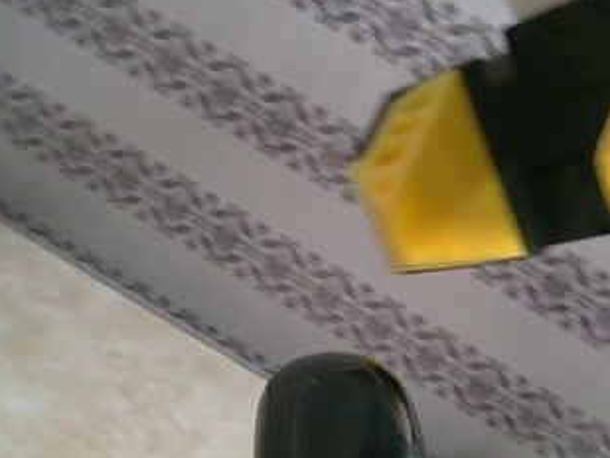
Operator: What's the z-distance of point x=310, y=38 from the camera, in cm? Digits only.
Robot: 70.6
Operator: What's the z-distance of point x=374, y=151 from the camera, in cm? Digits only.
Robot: 21.1
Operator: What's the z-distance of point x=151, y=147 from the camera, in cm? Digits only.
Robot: 78.8
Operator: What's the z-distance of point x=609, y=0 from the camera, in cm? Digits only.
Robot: 20.8
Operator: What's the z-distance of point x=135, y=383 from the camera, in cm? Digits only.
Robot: 66.3
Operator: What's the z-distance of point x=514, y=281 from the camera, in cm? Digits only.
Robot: 72.0
